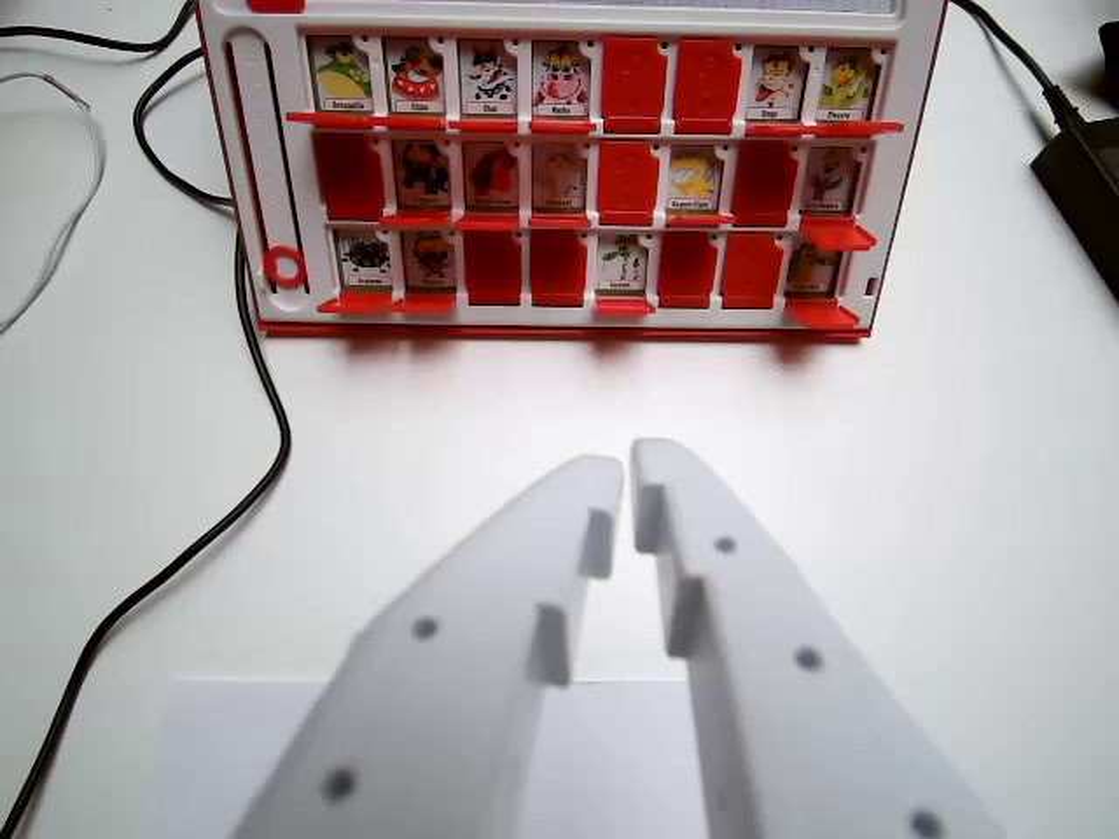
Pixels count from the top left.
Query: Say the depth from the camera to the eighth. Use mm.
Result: 264 mm.
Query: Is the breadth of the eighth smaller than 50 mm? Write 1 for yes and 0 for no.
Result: 1
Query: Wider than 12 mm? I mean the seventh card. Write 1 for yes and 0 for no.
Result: 1
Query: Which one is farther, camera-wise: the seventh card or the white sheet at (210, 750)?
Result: The seventh card.
